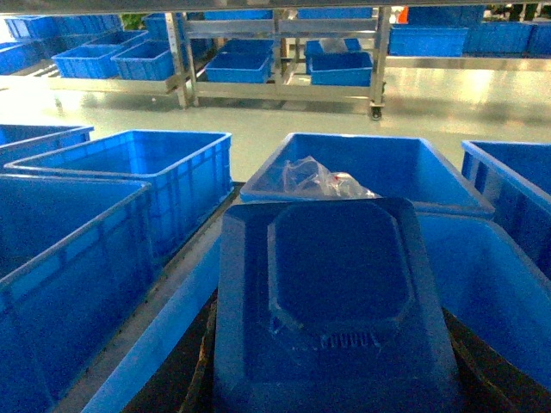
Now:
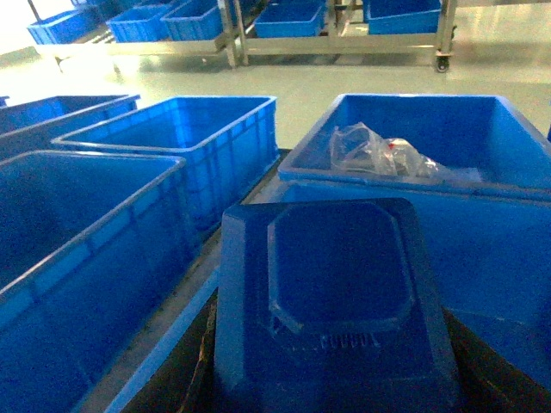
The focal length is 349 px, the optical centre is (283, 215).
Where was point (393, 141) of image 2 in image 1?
[337, 174]
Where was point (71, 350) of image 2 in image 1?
[37, 362]
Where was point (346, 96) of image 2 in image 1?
[295, 135]
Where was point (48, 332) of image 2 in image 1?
[17, 341]
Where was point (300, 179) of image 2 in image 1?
[261, 200]
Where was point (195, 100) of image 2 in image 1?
[151, 134]
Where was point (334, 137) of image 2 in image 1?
[286, 169]
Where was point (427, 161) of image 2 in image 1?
[367, 192]
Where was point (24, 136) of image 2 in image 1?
out of view
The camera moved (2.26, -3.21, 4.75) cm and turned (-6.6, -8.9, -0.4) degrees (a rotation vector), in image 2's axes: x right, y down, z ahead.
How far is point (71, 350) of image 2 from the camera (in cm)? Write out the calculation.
In image 1: (37, 362)
Lens distortion: small
Without the rotation = (37, 362) rotated by (6.6, 8.9, 0.4) degrees = (117, 305)
Parallax in x = 117 - 71 = 46 px
Pixels from centre = 117 - 283 = -166 px
Depth = (focal length * move right - pixels from centre * move ahead) / parallax = (349 * 2.26 - (-166) * 4.75) / 46 = (788.74 - (-788.5)) / 46 = 1577.24 / 46 = 34.3 cm
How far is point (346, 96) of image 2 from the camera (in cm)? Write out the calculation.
In image 1: (295, 135)
Lens distortion: small
Without the rotation = (295, 135) rotated by (6.6, 8.9, 0.4) degrees = (352, 90)
Parallax in x = 352 - 346 = 6 px, too small to triangulate
Depth by eye ~ 81.5 cm
